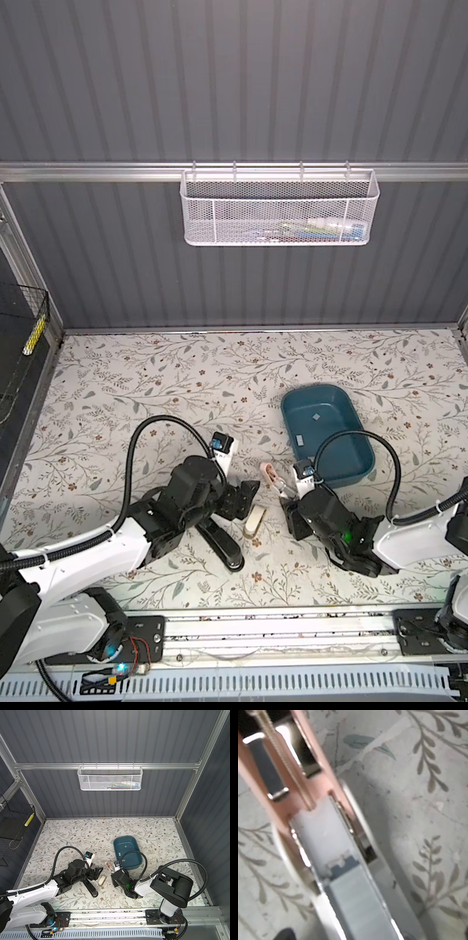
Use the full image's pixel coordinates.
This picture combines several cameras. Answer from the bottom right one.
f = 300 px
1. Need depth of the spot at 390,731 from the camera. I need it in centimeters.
12.8 centimeters.
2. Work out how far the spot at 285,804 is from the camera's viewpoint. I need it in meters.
0.096 meters.
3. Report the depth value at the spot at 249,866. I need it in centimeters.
12.2 centimeters.
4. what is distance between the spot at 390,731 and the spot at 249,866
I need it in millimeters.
76 millimeters.
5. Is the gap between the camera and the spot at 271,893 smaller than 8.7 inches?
Yes.
